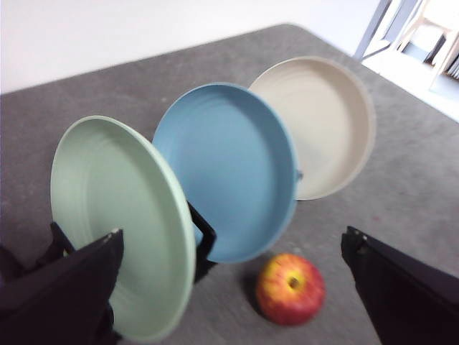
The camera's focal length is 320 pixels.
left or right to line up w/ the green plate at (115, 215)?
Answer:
The answer is left.
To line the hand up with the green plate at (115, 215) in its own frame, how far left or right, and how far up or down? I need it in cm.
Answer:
Go 11.8 cm to the left and 8.1 cm down.
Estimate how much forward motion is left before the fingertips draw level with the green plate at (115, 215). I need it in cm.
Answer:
Estimated 17.4 cm.
